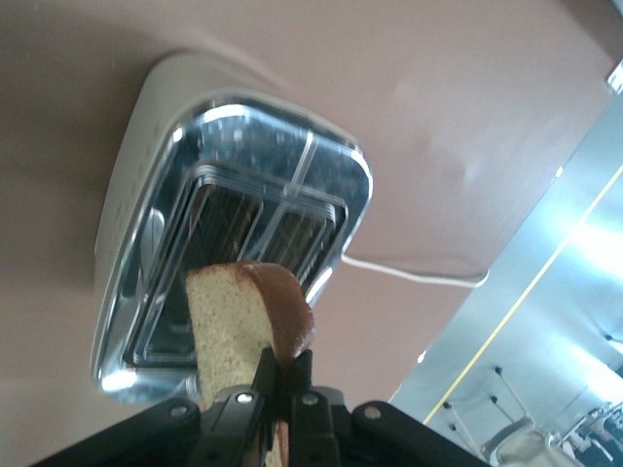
| the toaster at <233, 223> depth | 9.7 in |
| farther from viewpoint the bread at <240, 321> vs point <183, 333> | point <183, 333> |
| camera range to point <22, 275> | 15.0 in |
| camera range gap point <272, 387> over point <166, 418> | 0.9 in |
| estimated depth of point <280, 39> | 14.5 in |
